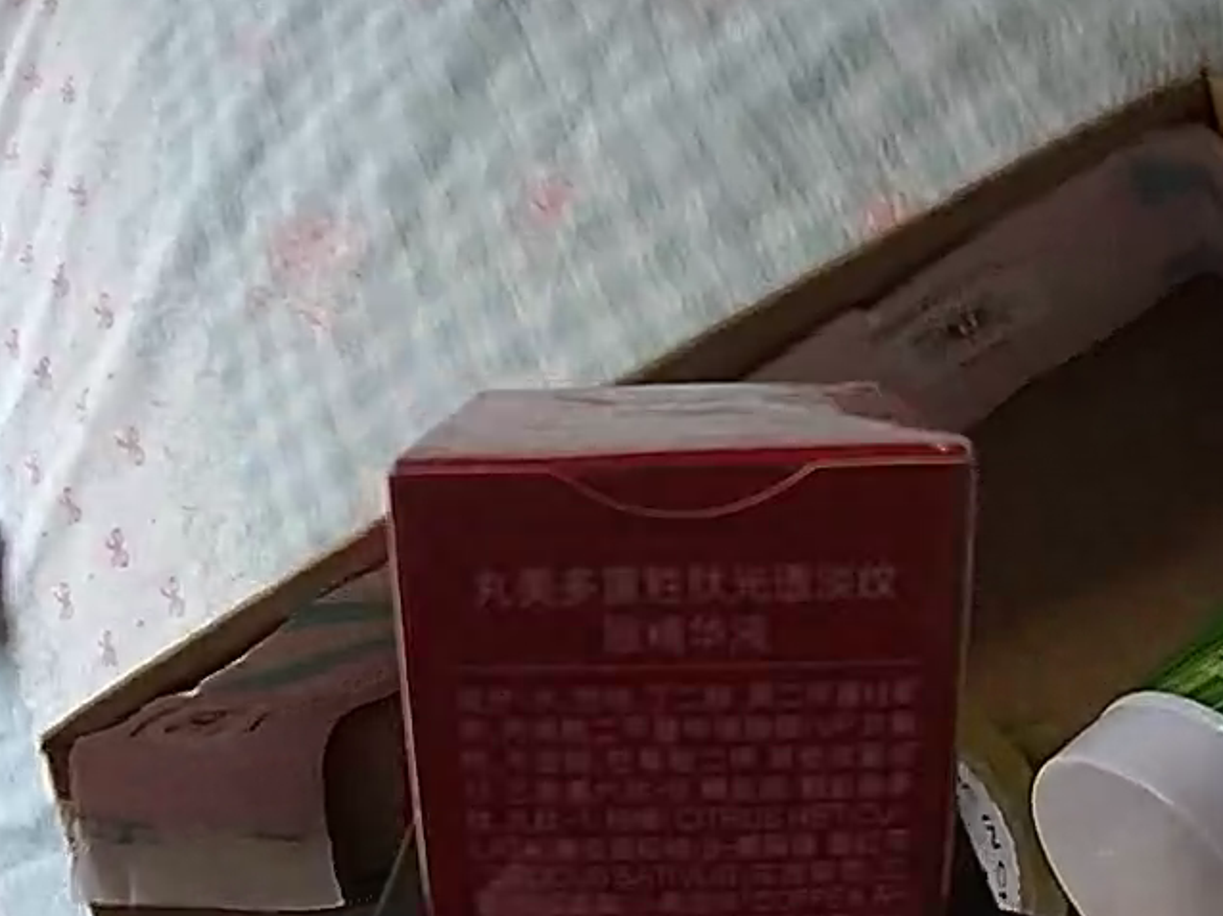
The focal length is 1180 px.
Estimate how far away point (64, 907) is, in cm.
44.5
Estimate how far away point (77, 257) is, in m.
0.432
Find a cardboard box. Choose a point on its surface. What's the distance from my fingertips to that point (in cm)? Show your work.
Where the fingertips would meet: at (690, 837), depth ≈ 12.9 cm
Cardboard box: at (681, 612), depth ≈ 8.3 cm
Forward = object depth - fingertip depth = 8.3 - 12.9 = -4.6 cm
Right of the fingertips ≈ -0.1 cm
Down from the fingertips ≈ -3.0 cm
Distance = √(forward² + right² + down²) = √((-4.6)² + (-0.1)² + (-3.0)²) = 5.5 cm
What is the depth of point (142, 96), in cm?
41.1
